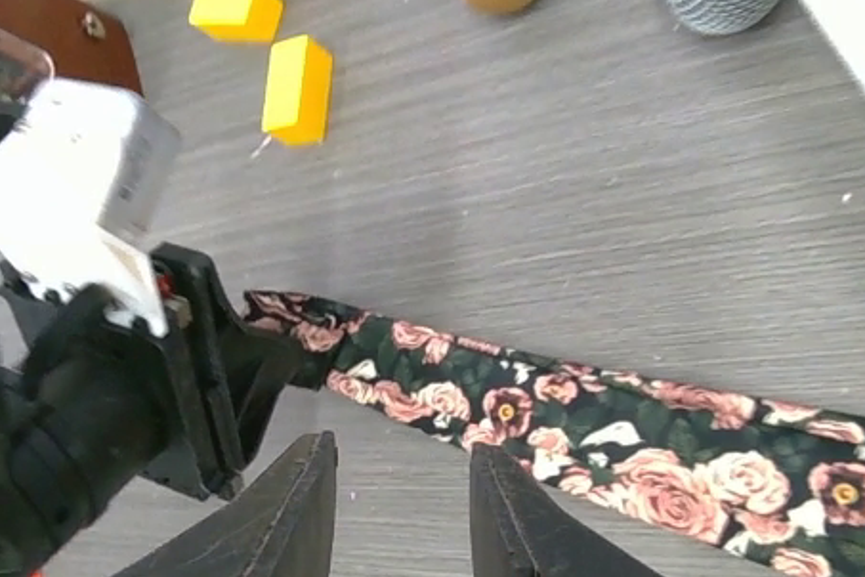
Suppose two copies of the wooden cube seen at (298, 60) slid sideways at the same speed in opposite directions. Which way, left or right, is the one that exits the photo last going?
A: right
B: left
Answer:
A: right
Sorting detections by x descending, would the wooden cube seen at (298, 60) come after or before an object sitting exactly at the image centre?
A: before
B: after
Answer:
B: after
